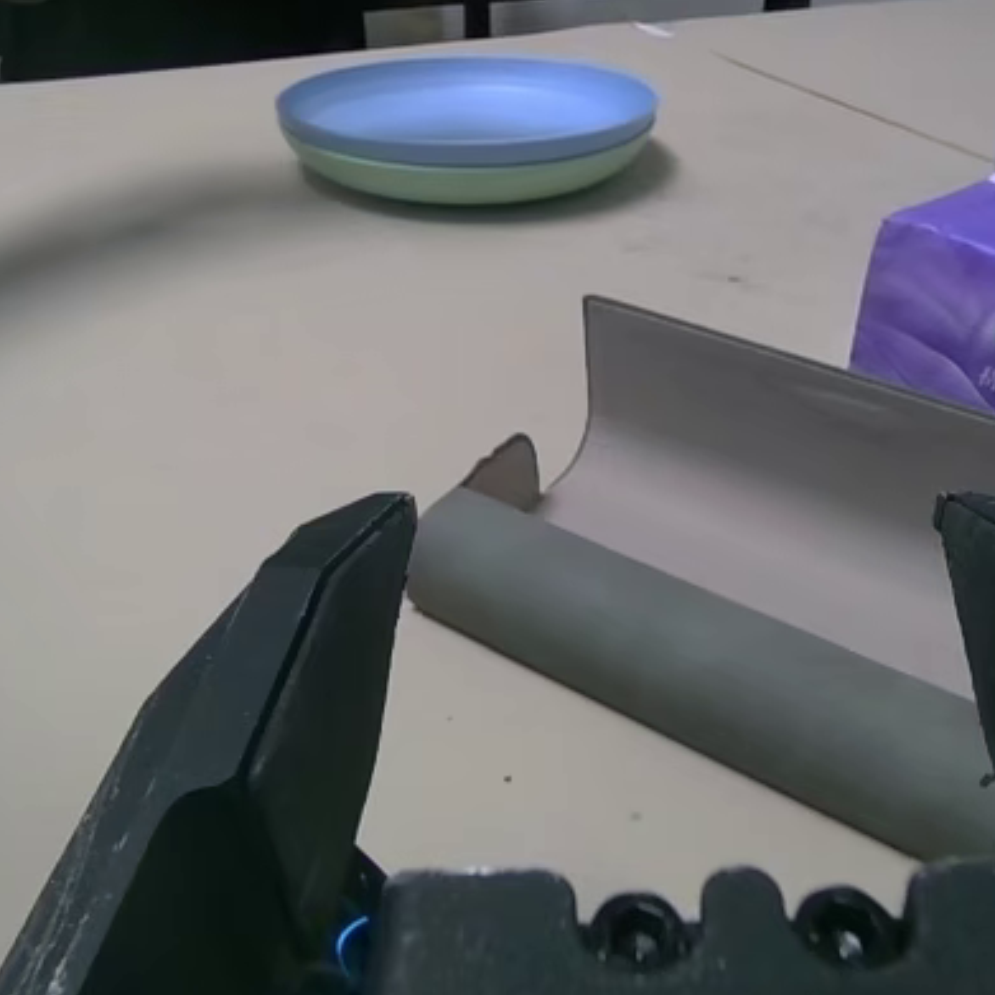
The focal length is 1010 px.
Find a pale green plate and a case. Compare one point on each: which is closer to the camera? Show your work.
Pale green plate: pixel (459, 181), depth ≈ 44.1 cm
Case: pixel (790, 573), depth ≈ 26.2 cm
Compare the depths: 26.2 < 44.1
Answer: case
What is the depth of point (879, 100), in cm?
66.6
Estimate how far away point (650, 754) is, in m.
0.213
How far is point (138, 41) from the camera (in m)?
0.960
